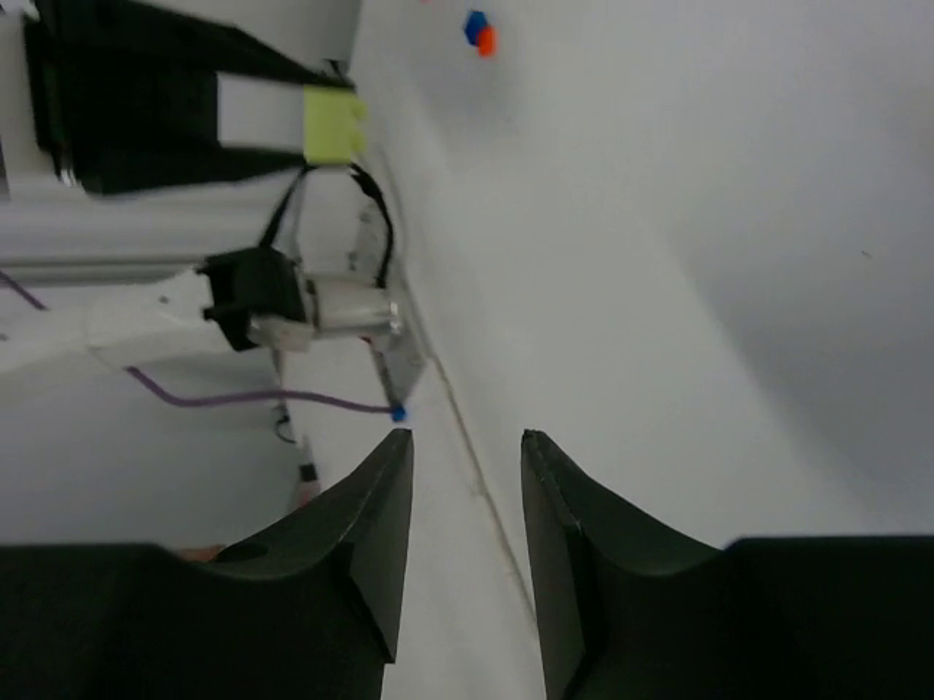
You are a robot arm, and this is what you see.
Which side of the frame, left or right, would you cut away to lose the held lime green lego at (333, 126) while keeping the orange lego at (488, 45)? left
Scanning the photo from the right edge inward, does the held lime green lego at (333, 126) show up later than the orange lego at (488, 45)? yes
